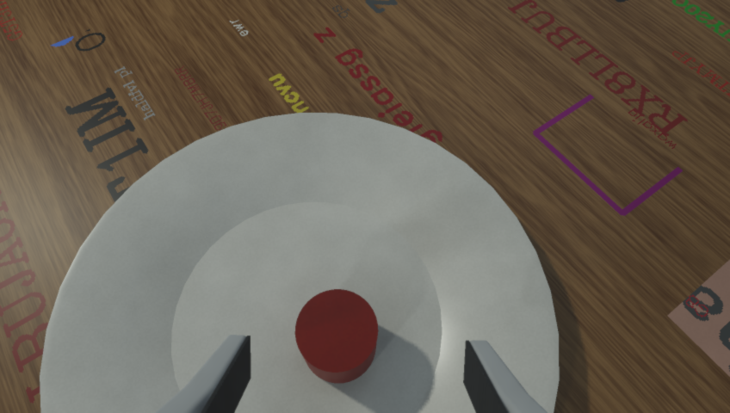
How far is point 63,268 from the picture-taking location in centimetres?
20.2

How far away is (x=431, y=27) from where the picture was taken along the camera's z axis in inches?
10.71

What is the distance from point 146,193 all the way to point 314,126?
0.254ft

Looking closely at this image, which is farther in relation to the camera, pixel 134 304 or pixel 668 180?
pixel 668 180

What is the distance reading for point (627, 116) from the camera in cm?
24.2

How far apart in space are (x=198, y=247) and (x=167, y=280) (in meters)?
0.02

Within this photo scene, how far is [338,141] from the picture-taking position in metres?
0.22

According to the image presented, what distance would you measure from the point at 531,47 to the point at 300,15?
5.21 inches

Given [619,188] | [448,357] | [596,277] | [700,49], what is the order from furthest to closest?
[700,49], [619,188], [596,277], [448,357]

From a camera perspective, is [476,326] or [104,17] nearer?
[476,326]

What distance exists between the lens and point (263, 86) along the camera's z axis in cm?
25.0

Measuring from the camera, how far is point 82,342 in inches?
6.81

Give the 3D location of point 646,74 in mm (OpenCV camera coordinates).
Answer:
(151, -71, 256)

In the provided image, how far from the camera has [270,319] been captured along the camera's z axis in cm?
18.8

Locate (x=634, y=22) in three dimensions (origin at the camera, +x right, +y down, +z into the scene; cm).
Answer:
(15.6, -10.6, 27.5)

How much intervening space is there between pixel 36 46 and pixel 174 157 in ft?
0.42

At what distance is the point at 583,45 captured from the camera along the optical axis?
26.6cm
